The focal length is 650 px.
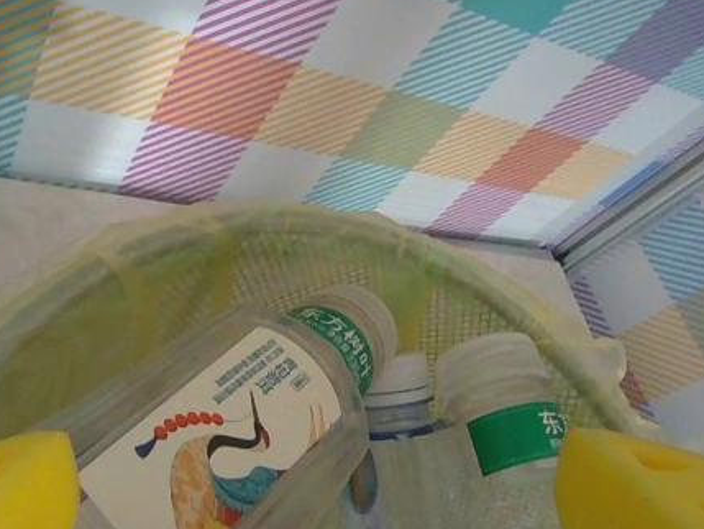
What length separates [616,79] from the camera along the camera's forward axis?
0.60 metres

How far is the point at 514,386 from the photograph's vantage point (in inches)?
9.19

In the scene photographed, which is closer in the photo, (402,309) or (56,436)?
(56,436)

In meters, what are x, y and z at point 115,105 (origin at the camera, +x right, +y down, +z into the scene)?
(-0.174, -0.117, 0.458)

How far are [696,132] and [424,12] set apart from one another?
1.369 ft

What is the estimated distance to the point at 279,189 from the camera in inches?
23.73

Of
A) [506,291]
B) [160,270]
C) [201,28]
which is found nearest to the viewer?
[160,270]

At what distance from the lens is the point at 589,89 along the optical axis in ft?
1.97

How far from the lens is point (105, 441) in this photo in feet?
0.40

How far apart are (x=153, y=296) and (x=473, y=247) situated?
61.7 centimetres

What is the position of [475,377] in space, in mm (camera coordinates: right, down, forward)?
(44, 40, 239)

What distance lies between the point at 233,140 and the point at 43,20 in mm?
180

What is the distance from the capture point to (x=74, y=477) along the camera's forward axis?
0.303ft

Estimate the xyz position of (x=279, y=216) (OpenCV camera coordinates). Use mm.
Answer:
(-24, -16, 214)

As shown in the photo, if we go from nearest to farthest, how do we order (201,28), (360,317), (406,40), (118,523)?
(118,523)
(360,317)
(201,28)
(406,40)

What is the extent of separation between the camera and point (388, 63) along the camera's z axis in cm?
49.8

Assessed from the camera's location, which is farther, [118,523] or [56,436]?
[118,523]

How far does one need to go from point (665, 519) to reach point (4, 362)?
0.433ft

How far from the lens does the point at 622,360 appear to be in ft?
0.86

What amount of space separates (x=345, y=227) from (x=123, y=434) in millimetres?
122

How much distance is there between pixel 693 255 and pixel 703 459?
776mm

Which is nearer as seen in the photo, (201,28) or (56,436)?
(56,436)

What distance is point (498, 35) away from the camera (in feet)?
1.65
